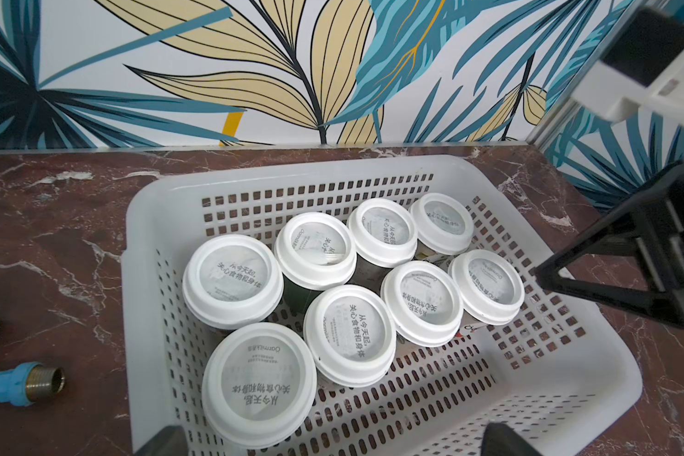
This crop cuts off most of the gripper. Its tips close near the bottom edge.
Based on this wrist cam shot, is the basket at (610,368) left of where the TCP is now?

no

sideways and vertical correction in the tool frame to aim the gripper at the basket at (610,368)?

right 0.227 m, then down 0.101 m

